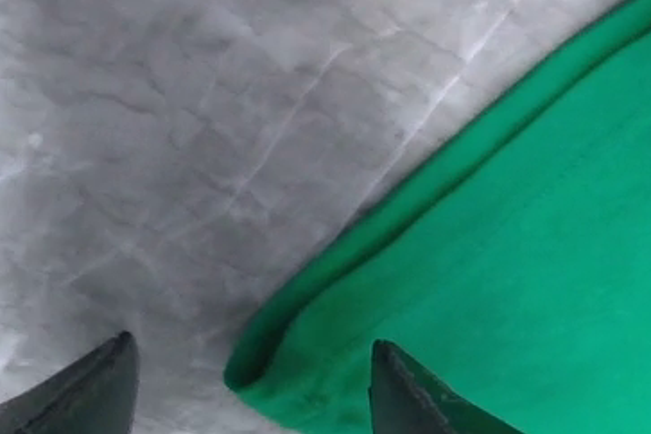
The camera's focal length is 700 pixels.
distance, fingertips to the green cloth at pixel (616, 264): 9 centimeters
